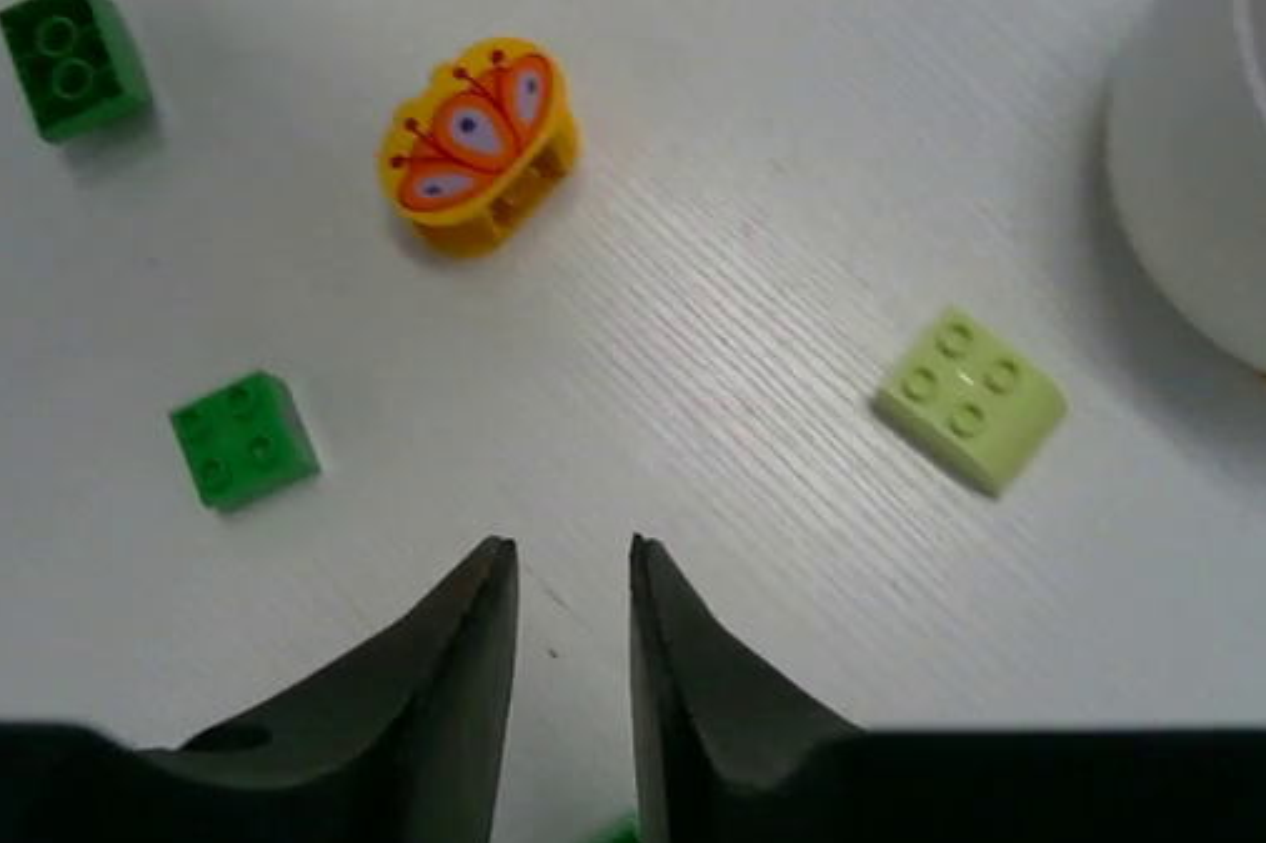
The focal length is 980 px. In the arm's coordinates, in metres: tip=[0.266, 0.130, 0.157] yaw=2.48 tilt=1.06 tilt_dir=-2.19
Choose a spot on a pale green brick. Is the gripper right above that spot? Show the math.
Pale green brick: pixel (969, 401)
Where the gripper would land: (628, 592)
Offset right in the image ≈ 0.095 m
Offset up in the image ≈ 0.051 m
Image right, in the arm's axes = (cos(yaw), sin(yaw)) = (cos(2.48), sin(2.48)) = (-0.789, 0.614)
Image up, in the arm's axes = (-sin(yaw), cos(yaw)) = (-0.614, -0.789)
Move = offset right × image right + offset up × image up = 0.095 × (-0.789, 0.614) + 0.051 × (-0.614, -0.789) = (-0.106, 0.018) m
Target = tip + move = (0.266, 0.130) + (-0.106, 0.018) = (0.160, 0.148) m
Length of the move = √((-0.106)² + 0.018²) = 0.108 m
Lined up (within 0.02 m)? 0.108 ≥ 0.02, so no
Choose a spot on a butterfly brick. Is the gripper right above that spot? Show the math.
Butterfly brick: pixel (479, 146)
Where the gripper would land: (628, 592)
Offset right in the image ≈ -0.041 m
Offset up in the image ≈ 0.125 m
Image right, in the arm's axes = (cos(yaw), sin(yaw)) = (cos(2.48), sin(2.48)) = (-0.789, 0.614)
Image up, in the arm's axes = (-sin(yaw), cos(yaw)) = (-0.614, -0.789)
Move = offset right × image right + offset up × image up = -0.041 × (-0.789, 0.614) + 0.125 × (-0.614, -0.789) = (-0.044, -0.124) m
Target = tip + move = (0.266, 0.130) + (-0.044, -0.124) = (0.222, 0.006) m
Length of the move = √((-0.044)² + (-0.124)²) = 0.132 m
Lined up (within 0.02 m)? 0.132 ≥ 0.02, so no
